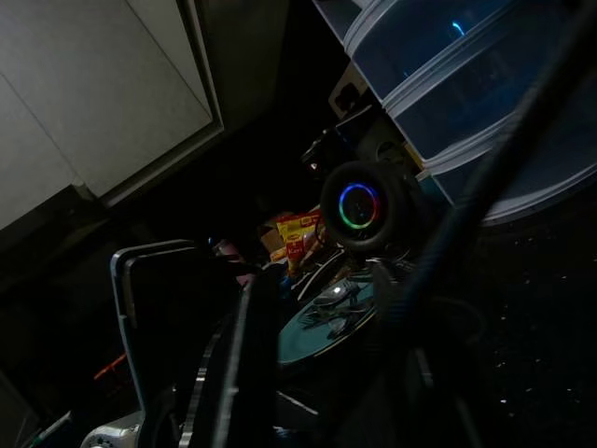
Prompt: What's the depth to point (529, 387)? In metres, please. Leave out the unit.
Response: 0.231

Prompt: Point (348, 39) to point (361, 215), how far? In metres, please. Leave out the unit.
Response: 0.259

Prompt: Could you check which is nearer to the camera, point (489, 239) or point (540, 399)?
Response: point (540, 399)

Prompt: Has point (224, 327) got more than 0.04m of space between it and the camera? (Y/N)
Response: Y.

